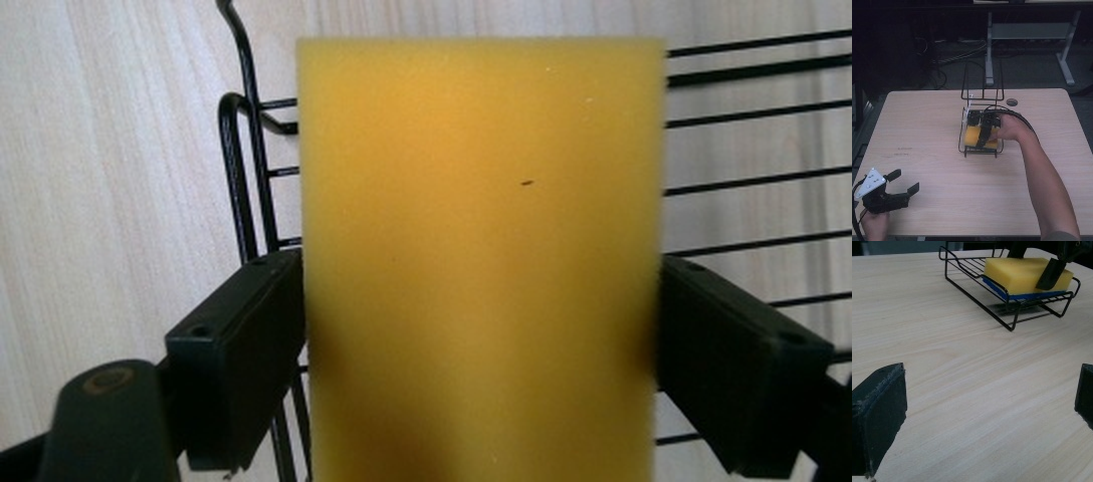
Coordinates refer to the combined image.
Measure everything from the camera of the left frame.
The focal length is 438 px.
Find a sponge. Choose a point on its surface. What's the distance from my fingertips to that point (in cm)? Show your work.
Where the fingertips would meet: pixel (460, 275), depth ≈ 11.2 cm
Sponge: pixel (482, 202), depth ≈ 6.7 cm
Forward = object depth - fingertip depth = 6.7 - 11.2 = -4.5 cm
Right of the fingertips ≈ 0.0 cm
Down from the fingertips ≈ -1.4 cm
Distance = sqrt(forward^2 + right^2 + down^2) = sqrt((-4.5)^2 + 0.0^2 + (-1.4)^2) = 4.7 cm
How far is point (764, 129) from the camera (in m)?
0.15
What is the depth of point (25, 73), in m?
0.14
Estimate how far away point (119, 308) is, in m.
0.15
